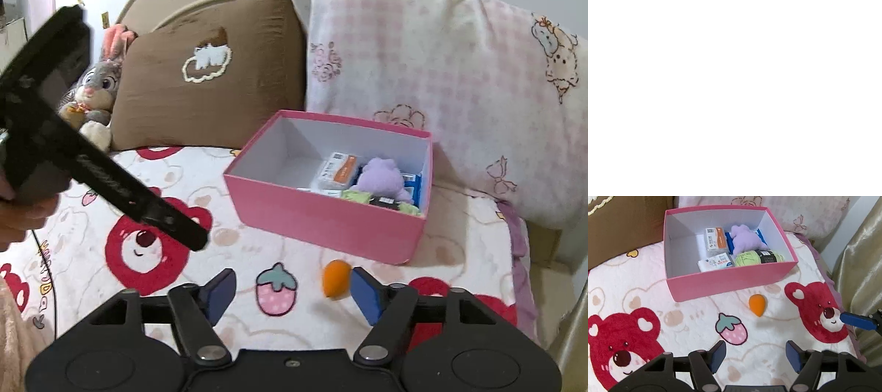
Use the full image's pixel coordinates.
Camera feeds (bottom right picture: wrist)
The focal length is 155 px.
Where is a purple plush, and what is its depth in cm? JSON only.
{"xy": [746, 239], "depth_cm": 37.7}
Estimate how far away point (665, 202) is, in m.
0.265
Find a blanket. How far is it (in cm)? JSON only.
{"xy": [691, 312], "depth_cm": 32.9}
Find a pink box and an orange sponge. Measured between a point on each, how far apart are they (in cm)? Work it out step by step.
Pink box: pixel (732, 279), depth: about 31.6 cm
Orange sponge: pixel (757, 305), depth: about 35.8 cm
Gap in the image plane: about 7.5 cm
Depth gap = 35.8 - 31.6 = 4.2 cm
Distance = sqrt(gap in the image plane^2 + depth gap^2) = sqrt(7.5^2 + 4.2^2) = 8.6 cm
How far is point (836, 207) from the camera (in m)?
0.435
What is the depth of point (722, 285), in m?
0.325
